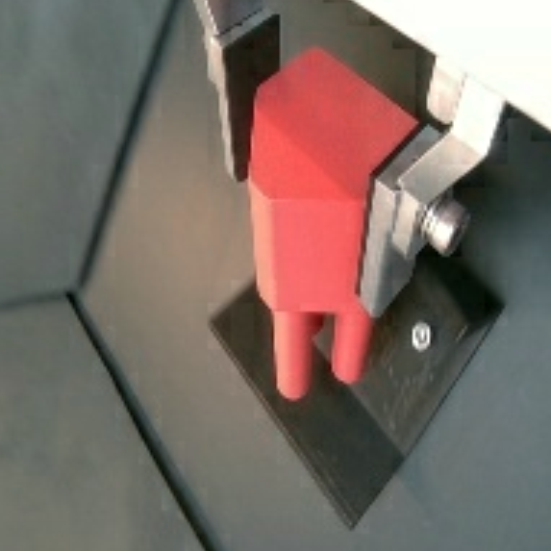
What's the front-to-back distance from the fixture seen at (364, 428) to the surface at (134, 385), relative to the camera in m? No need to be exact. 0.13 m
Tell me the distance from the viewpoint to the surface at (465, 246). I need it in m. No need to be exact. 0.22 m
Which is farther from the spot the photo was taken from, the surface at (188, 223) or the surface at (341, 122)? the surface at (188, 223)
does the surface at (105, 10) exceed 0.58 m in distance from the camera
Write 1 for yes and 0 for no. 0
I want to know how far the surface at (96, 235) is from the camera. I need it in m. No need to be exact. 0.40 m
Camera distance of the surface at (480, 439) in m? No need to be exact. 0.22 m
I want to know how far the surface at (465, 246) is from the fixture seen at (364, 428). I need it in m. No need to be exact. 0.09 m
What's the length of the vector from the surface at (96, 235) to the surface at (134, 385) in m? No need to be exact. 0.10 m
